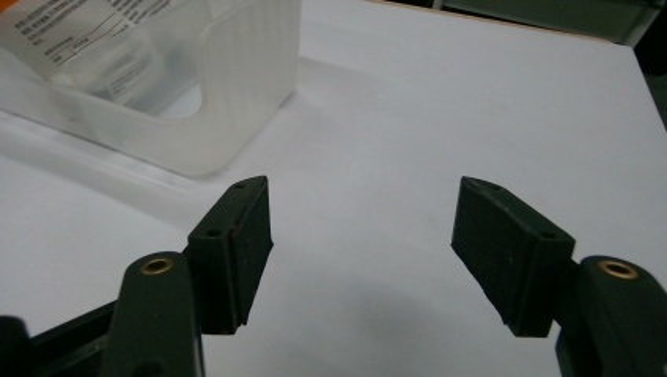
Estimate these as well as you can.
Operator: Please compute the straight-line distance between the surface at (428,106) and the container at (236,71).
1. 9.6 centimeters
2. 5.9 centimeters
3. 15.7 centimeters
Robot: 3.
Operator: Does the surface at (590,159) lie farther from the camera than the container at (236,71)?
1. No
2. Yes
Robot: 2.
Operator: Give me the range from the camera to the surface at (428,106).
1. 27.6 centimeters
2. 19.1 centimeters
Robot: 1.
Operator: Give the depth of the surface at (534,316) relative to the camera.
1. 10.6 centimeters
2. 5.2 centimeters
3. 7.4 centimeters
4. 3.6 centimeters
Robot: 3.
Operator: What's the straight distance from the surface at (165,87) over to the surface at (227,209)?
1. 22.3 centimeters
2. 11.1 centimeters
3. 44.8 centimeters
Robot: 1.
Operator: Is it the surface at (409,25) or the surface at (227,209) that's farther from the camera?
1. the surface at (227,209)
2. the surface at (409,25)
Robot: 2.
Operator: What's the range from the camera to the surface at (165,87)?
1. 17.7 centimeters
2. 26.1 centimeters
Robot: 2.
Operator: The surface at (131,104) is how far from the camera?
1. 23.8 centimeters
2. 15.6 centimeters
Robot: 1.
